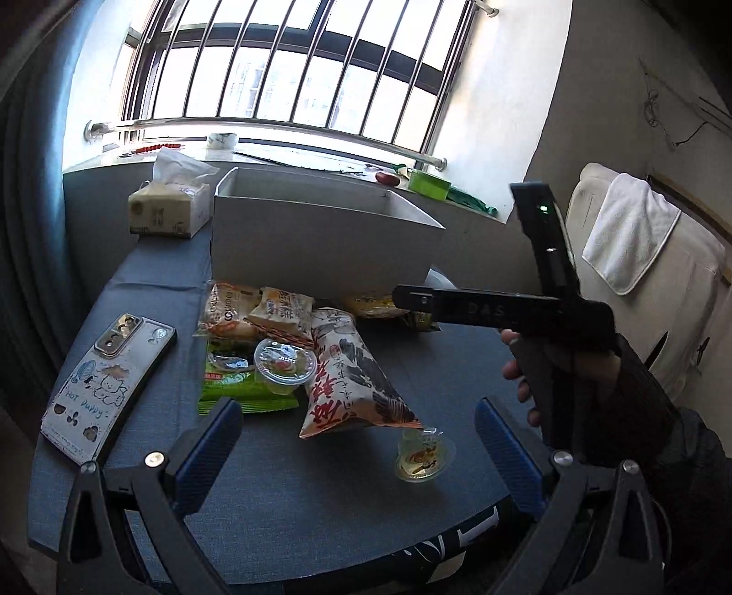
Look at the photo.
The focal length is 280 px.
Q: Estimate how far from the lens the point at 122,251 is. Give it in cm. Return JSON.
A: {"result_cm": 43.5}
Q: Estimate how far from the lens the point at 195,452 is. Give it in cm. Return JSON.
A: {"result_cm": 6.9}
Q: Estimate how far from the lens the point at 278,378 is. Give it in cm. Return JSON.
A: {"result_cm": 18.8}
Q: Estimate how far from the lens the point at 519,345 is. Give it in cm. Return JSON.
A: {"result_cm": 16.6}
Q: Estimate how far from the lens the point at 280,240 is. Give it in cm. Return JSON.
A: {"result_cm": 28.8}
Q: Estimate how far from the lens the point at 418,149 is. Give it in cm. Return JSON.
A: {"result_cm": 100.7}
